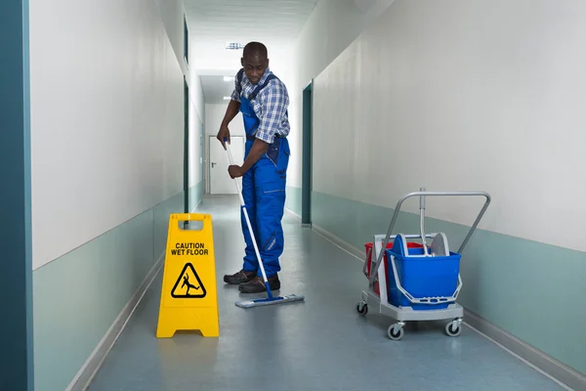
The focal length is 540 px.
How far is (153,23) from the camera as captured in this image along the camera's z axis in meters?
4.29

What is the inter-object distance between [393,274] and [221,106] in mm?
16423

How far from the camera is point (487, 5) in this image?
2820 millimetres

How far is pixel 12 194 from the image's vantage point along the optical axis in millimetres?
1398

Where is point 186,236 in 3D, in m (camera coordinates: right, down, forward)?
(-0.53, 0.20, 2.67)

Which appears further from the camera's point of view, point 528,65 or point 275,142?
point 275,142

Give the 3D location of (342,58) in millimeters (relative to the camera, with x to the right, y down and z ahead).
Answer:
(560, -1557, 6156)

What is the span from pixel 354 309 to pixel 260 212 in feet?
2.84

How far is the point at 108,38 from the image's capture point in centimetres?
252

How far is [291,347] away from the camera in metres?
2.54

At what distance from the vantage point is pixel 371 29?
16.3 feet

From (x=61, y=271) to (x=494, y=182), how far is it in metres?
2.05

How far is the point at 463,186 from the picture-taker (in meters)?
3.09

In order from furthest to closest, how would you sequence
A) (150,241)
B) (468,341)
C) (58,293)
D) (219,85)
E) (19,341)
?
(219,85) > (150,241) > (468,341) > (58,293) > (19,341)

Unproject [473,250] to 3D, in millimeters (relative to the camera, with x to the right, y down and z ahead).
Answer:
(992, 304, 2986)

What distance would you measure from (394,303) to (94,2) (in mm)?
1989

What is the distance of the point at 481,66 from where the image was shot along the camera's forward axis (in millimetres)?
2877

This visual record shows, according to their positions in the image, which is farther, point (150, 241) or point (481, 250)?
point (150, 241)

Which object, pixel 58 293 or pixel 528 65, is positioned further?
pixel 528 65

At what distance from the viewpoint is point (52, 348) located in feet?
5.41

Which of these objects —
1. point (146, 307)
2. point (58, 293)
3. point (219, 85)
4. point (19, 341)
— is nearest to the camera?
point (19, 341)

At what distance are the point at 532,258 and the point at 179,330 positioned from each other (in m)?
1.74

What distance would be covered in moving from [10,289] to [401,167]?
3148mm
